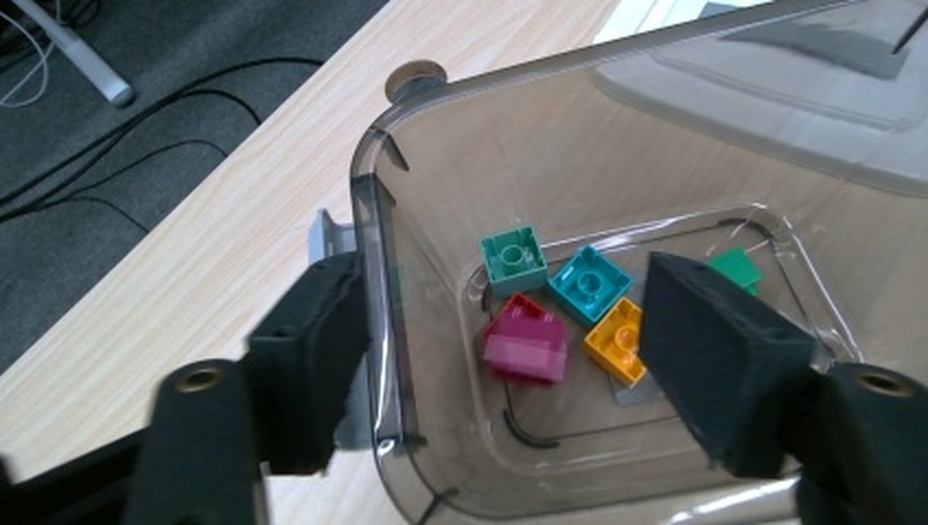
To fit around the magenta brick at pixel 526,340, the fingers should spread 45 mm.
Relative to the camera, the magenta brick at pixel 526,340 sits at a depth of 250 mm.
